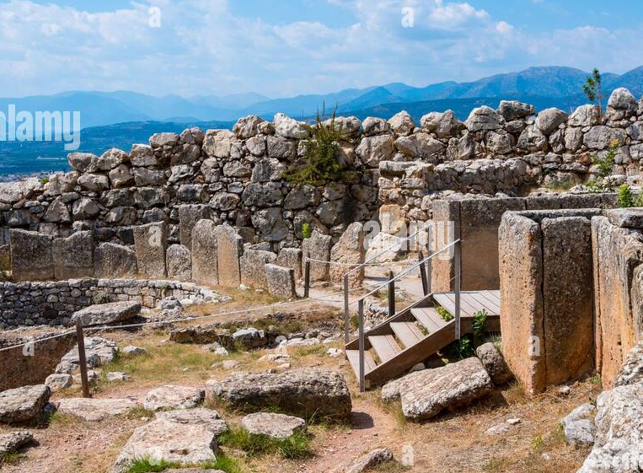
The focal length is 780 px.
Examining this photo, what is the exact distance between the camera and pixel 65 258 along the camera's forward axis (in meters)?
19.4

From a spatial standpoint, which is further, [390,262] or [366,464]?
[390,262]

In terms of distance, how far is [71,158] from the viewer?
69.7 ft

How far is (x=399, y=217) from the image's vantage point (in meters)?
16.6

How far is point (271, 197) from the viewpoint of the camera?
1996 cm

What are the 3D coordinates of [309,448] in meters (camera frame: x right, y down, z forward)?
(-0.11, 2.03, 7.44)

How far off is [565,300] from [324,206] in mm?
12527

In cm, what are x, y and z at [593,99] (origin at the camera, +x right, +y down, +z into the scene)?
(611, -308, 1718)

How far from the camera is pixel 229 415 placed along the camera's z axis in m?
8.34

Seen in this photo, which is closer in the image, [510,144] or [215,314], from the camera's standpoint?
[215,314]

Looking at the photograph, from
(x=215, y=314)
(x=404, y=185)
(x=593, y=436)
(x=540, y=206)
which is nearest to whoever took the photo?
(x=593, y=436)

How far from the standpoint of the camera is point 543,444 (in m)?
6.24

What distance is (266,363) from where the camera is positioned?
11384 mm

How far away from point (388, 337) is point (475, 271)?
1478 mm

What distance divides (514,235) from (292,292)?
7347 mm

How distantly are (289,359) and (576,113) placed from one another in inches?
374

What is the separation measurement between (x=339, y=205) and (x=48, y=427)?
38.3 feet

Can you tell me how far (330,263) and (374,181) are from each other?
4.52m

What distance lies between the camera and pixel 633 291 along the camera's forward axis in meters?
5.34

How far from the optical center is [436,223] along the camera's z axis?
1052cm

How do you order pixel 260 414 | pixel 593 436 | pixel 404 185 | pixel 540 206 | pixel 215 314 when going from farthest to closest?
1. pixel 404 185
2. pixel 215 314
3. pixel 540 206
4. pixel 260 414
5. pixel 593 436

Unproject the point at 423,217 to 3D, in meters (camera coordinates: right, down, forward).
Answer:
(2.05, -0.39, 15.60)

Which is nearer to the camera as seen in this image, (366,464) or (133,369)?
(366,464)
